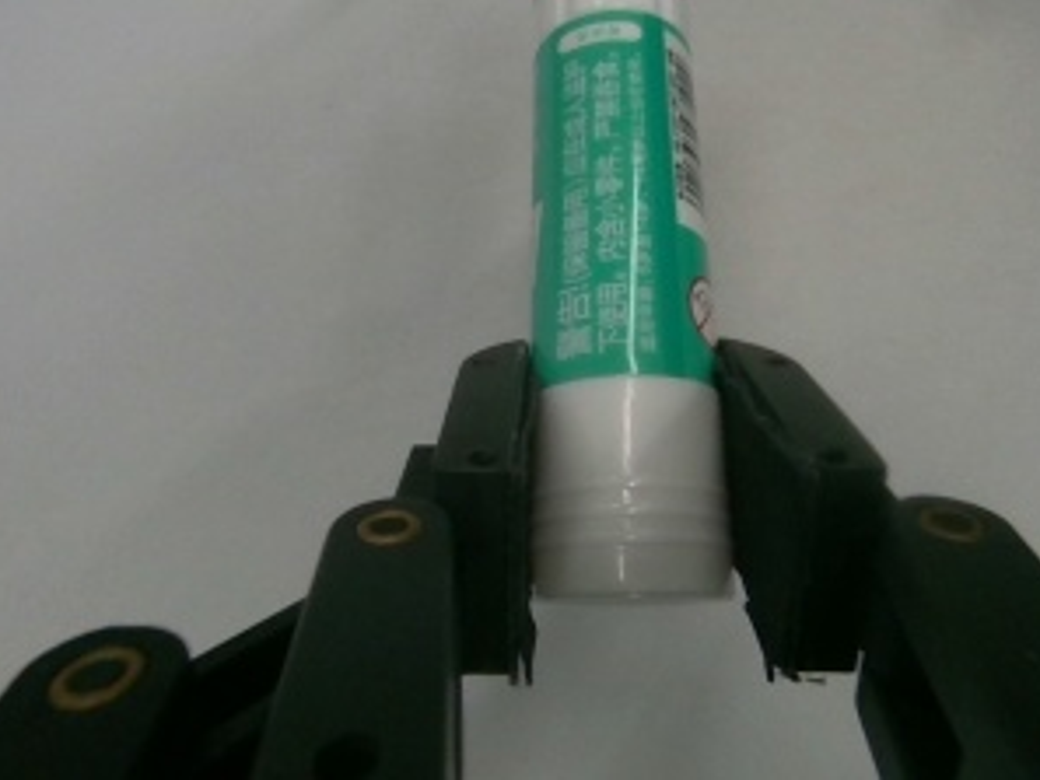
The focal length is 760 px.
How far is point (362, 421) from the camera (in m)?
0.152
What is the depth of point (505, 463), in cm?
7.1
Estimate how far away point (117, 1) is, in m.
0.184
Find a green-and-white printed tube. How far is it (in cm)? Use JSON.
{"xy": [628, 491], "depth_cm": 7.9}
